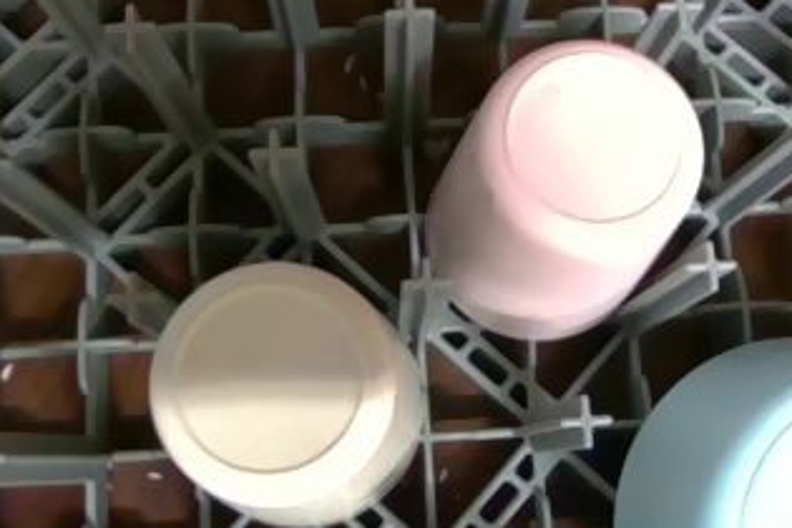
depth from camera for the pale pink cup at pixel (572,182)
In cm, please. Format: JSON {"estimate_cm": 20.1}
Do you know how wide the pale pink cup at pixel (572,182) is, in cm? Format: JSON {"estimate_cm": 5.7}
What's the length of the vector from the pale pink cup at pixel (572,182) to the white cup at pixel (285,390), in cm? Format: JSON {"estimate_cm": 8.6}
